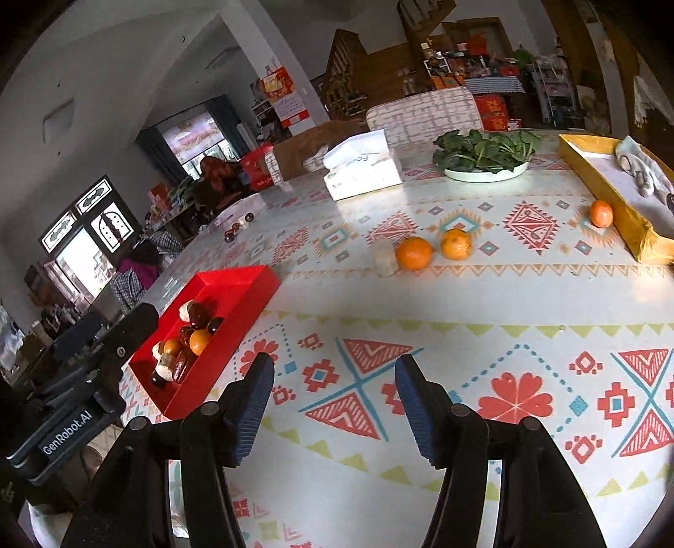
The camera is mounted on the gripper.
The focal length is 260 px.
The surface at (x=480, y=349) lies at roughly 17cm from the camera.
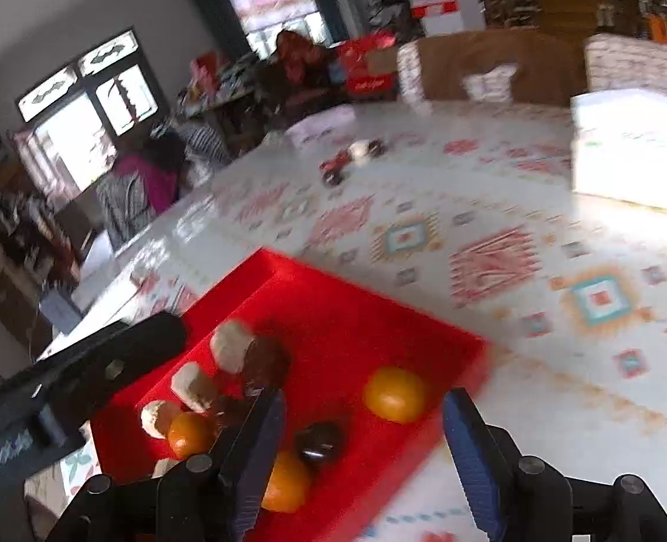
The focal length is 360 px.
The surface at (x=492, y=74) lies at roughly 70cm from the camera.
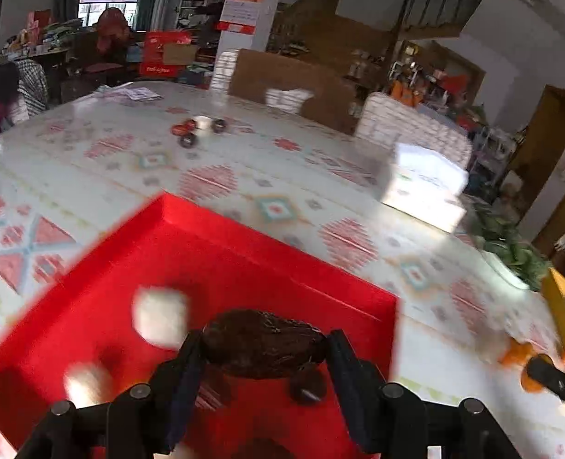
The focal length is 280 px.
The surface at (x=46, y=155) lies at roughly 31cm from the camera.
